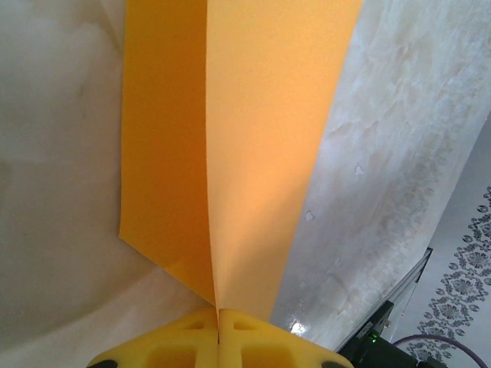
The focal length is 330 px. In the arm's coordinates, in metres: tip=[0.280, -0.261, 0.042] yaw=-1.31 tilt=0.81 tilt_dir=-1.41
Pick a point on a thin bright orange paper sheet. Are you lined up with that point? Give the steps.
Thin bright orange paper sheet: pixel (232, 79)
Spot straight below the gripper: (158, 278)
Gap right in the picture: about 0.027 m
Gap up in the picture: about 0.060 m
Picture right, in the arm's axes = (cos(yaw), sin(yaw)) = (cos(-1.31), sin(-1.31)) = (0.258, -0.966)
Picture up, in the arm's axes = (-sin(yaw), cos(yaw)) = (0.966, 0.258)
Move = gap right * picture right + gap up * picture up = 0.027 * (0.258, -0.966) + 0.060 * (0.966, 0.258) = (0.065, -0.011) m
Target = tip + move = (0.280, -0.261) + (0.065, -0.011) = (0.345, -0.272) m
Length of the move = sqrt(0.065^2 + (-0.011)^2) = 0.066 m
Lined up (within 0.02 m)? 0.066 >= 0.02, so no
